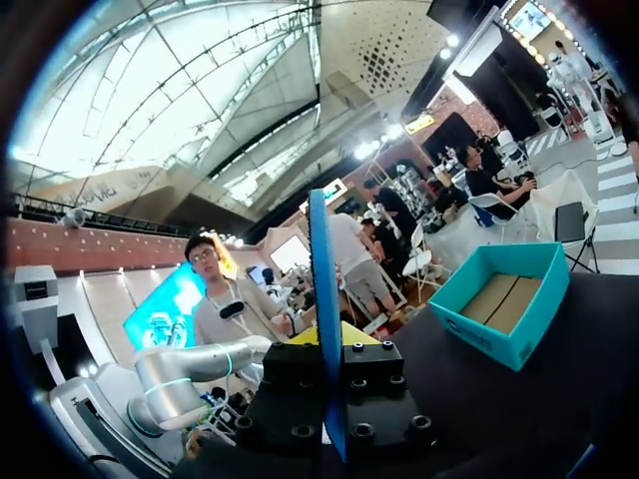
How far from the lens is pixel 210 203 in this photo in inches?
206.58

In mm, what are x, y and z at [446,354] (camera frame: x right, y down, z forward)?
(345, 335, 515)

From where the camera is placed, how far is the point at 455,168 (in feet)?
14.147

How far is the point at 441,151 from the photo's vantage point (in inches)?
193.23

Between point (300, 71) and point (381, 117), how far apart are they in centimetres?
271.8

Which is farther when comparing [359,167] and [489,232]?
[359,167]

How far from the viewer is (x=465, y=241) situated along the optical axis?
2718 mm

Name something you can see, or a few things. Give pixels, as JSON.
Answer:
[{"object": "insole", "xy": [319, 259]}]

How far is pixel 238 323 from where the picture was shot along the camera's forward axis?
3.150 feet

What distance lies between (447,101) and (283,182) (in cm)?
583.5

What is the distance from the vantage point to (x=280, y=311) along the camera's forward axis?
1145 mm

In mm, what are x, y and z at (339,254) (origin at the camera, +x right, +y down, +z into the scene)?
(61, 100, 2236)

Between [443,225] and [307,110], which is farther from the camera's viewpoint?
[307,110]

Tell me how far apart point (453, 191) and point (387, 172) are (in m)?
2.240

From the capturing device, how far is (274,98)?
4172mm

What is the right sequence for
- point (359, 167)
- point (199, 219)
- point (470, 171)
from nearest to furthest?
1. point (470, 171)
2. point (199, 219)
3. point (359, 167)

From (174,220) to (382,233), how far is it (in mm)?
5216

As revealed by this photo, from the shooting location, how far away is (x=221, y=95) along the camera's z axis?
308.8cm
